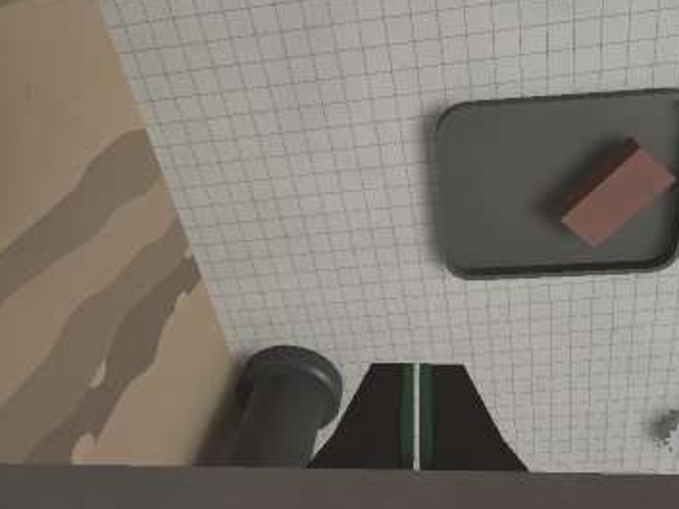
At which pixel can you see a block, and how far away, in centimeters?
(614, 193), 32.0 centimeters

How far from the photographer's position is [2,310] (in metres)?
0.262

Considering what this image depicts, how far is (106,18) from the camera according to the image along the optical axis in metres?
0.338

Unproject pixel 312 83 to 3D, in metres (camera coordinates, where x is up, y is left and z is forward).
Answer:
(0.111, 0.015, 0.338)

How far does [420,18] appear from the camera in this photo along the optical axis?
0.304 metres

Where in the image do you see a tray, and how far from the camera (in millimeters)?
(541, 164), 339 millimeters

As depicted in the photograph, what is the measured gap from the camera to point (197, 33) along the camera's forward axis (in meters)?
0.333

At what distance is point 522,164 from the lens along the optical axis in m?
0.341

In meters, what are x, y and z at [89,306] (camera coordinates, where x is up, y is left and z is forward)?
(-0.026, 0.134, 0.316)

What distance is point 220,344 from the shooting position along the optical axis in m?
0.462

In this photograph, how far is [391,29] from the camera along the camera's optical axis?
0.311 meters

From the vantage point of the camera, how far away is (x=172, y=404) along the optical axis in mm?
389
